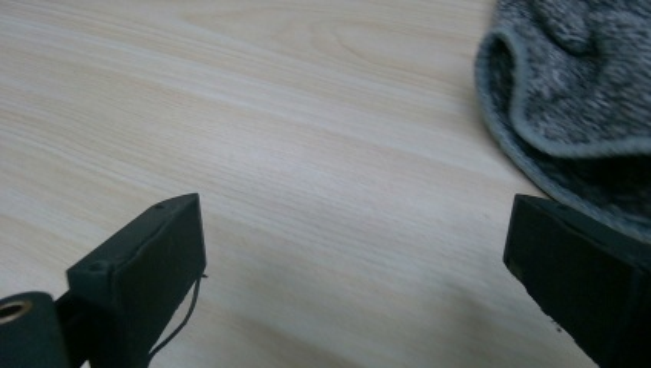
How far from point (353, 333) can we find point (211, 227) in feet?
0.21

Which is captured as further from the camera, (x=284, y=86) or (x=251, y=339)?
(x=284, y=86)

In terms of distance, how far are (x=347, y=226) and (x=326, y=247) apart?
0.01m

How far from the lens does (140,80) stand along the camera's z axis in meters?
0.17

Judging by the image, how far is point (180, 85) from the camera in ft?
0.54

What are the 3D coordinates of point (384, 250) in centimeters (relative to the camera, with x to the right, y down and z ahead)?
(2.1, 2.3, 11.7)

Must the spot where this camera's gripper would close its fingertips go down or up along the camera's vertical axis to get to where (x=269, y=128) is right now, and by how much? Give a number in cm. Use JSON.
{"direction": "up", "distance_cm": 3.1}

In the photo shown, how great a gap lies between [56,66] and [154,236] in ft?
0.56

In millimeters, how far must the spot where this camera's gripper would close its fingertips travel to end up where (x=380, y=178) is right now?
25

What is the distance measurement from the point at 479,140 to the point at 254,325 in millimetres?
114

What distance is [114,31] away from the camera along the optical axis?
0.621 feet

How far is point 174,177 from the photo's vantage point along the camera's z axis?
13.6 cm

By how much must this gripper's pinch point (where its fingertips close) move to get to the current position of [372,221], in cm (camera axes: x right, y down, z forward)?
(0.9, 0.7, 1.0)

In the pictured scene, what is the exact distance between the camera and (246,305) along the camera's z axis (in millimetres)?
108

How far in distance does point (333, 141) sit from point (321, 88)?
33 millimetres

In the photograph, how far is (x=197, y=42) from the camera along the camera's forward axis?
0.595 ft

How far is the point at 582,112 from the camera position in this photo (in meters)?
0.12

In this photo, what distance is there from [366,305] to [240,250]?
0.05m

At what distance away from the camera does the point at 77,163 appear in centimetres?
14.1

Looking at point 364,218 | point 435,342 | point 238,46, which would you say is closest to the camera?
point 435,342

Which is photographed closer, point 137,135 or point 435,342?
point 435,342

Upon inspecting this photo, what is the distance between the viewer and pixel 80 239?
12.3 centimetres

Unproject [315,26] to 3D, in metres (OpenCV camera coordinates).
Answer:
(-0.005, -0.087, 0.184)

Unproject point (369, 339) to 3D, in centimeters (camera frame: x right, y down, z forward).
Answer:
(1.4, 4.8, 10.2)

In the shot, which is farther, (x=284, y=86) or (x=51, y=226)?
(x=284, y=86)

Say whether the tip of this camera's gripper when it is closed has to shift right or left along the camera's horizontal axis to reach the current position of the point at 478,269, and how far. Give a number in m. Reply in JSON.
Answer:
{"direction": "right", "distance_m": 0.043}

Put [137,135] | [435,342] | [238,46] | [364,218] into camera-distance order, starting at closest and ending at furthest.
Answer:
1. [435,342]
2. [364,218]
3. [137,135]
4. [238,46]
